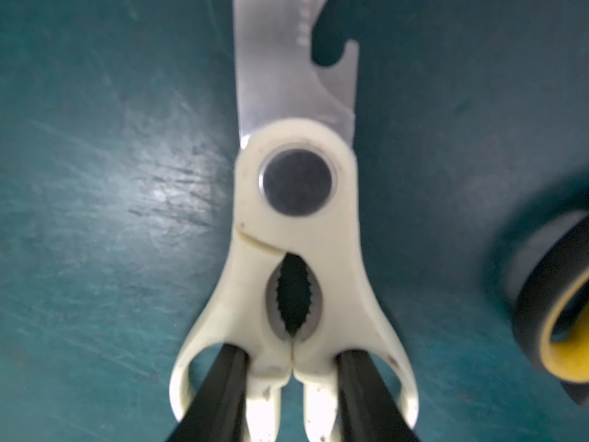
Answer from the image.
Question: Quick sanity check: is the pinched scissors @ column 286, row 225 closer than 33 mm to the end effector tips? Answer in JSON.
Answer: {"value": false}

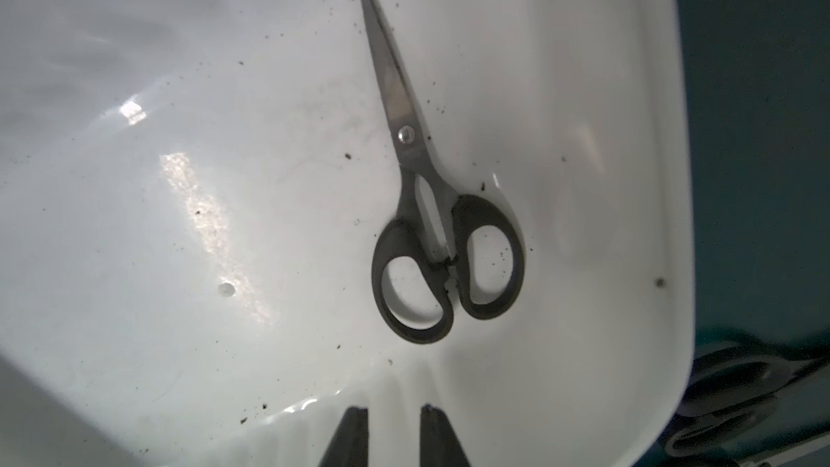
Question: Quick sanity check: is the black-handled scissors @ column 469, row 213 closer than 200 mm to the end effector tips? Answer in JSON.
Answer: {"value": true}

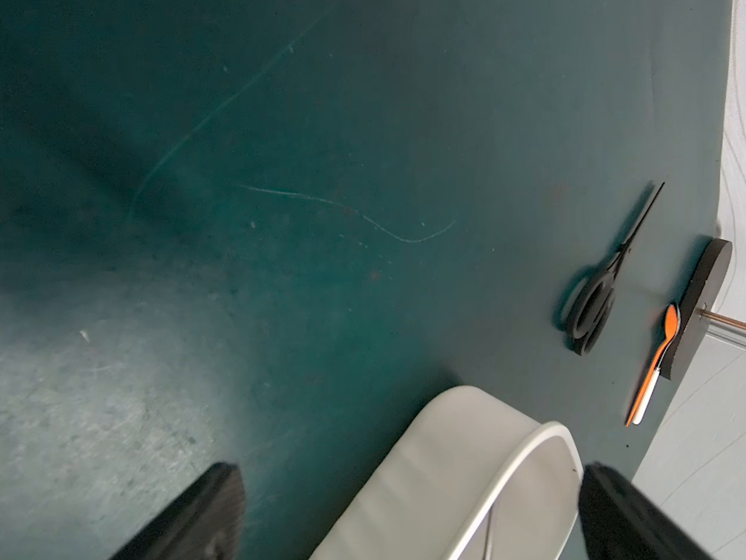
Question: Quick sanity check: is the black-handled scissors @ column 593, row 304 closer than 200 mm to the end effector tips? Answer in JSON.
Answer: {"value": false}

